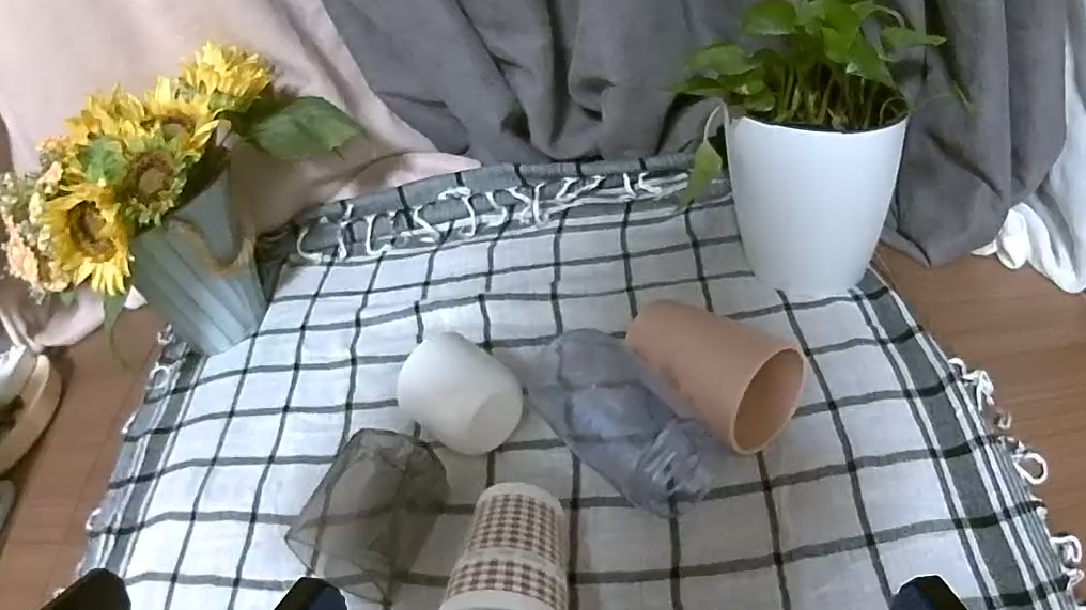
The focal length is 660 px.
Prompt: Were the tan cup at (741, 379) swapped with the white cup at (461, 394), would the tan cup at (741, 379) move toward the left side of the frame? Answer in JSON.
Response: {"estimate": "yes"}

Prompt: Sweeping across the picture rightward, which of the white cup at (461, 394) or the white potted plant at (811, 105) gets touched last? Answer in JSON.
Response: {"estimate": "the white potted plant"}

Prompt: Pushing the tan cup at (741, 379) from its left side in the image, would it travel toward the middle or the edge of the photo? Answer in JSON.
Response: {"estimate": "the edge"}

